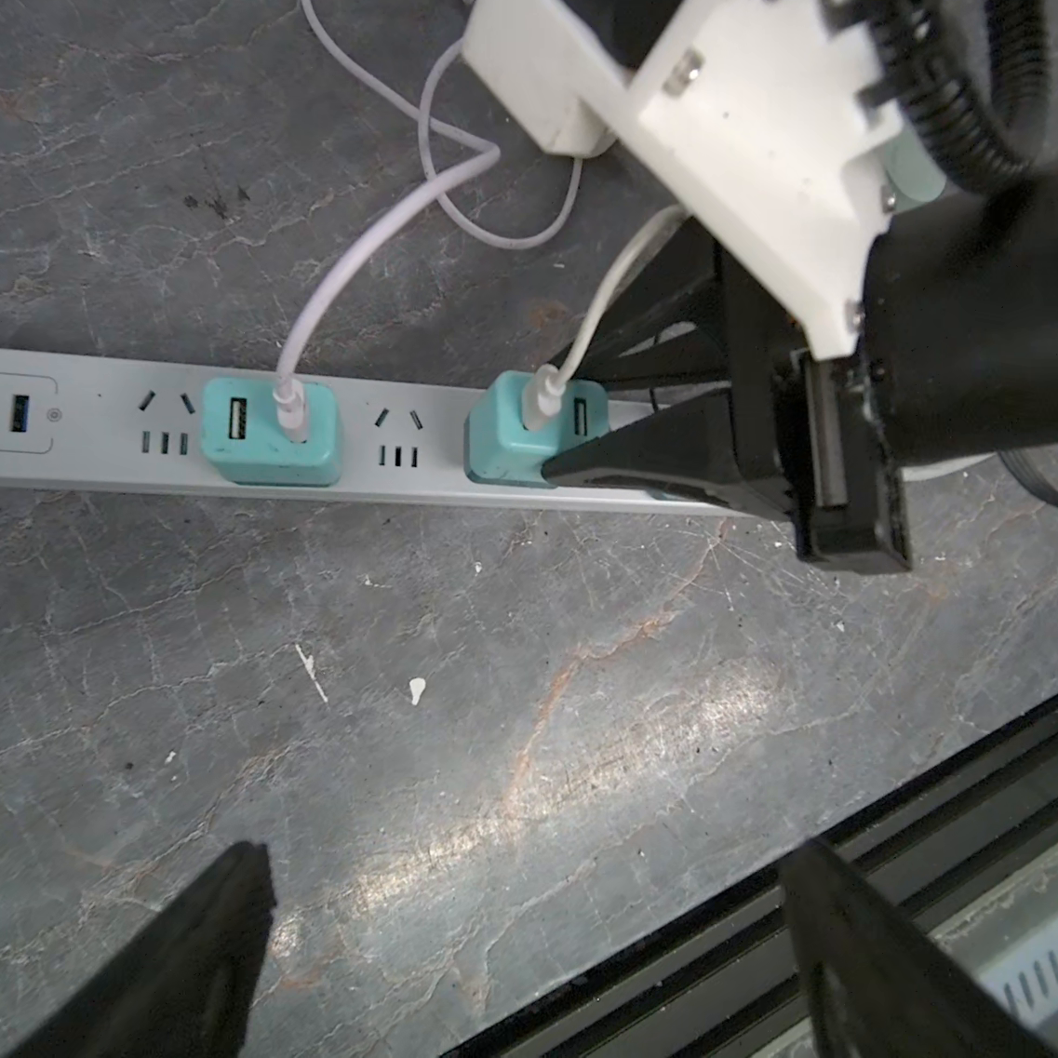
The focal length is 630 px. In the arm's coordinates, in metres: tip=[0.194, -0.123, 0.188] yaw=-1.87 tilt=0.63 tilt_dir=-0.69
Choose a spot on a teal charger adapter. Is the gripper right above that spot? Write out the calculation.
Teal charger adapter: at (246, 447)
Where the gripper would land: (412, 677)
Error right in the image ≈ -0.059 m
Error up in the image ≈ 0.079 m
Image right, in the arm's axes = (cos(yaw), sin(yaw)) = (cos(-1.87), sin(-1.87)) = (-0.295, -0.956)
Image up, in the arm's axes = (-sin(yaw), cos(yaw)) = (0.956, -0.295)
Move = error right × image right + error up × image up = -0.059 × (-0.295, -0.956) + 0.079 × (0.956, -0.295) = (0.093, 0.033) m
Target = tip + move = (0.194, -0.123) + (0.093, 0.033) = (0.287, -0.090) m
Length of the move = √(0.093² + 0.033²) = 0.099 m
Lined up (within 0.02 m)? 0.099 ≥ 0.02, so no
